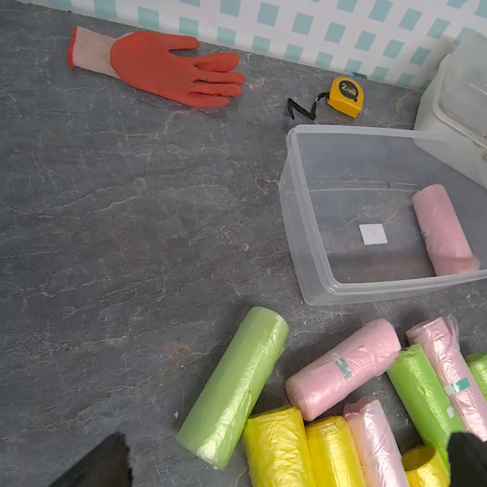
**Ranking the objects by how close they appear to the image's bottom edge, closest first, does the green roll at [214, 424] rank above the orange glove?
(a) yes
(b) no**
a

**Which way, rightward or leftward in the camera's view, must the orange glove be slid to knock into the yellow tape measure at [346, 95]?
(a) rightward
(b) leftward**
a

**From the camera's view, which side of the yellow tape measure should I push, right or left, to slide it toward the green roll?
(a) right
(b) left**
a

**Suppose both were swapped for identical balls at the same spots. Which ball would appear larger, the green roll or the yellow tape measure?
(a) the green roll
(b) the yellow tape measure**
a

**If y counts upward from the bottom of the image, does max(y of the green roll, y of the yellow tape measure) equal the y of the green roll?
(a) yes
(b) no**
b

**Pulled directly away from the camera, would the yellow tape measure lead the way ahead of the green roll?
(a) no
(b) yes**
b

